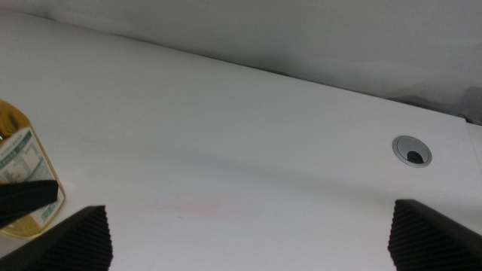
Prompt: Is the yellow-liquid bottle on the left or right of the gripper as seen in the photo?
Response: Left!

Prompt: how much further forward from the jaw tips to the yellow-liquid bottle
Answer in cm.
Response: Around 15.0 cm to go.

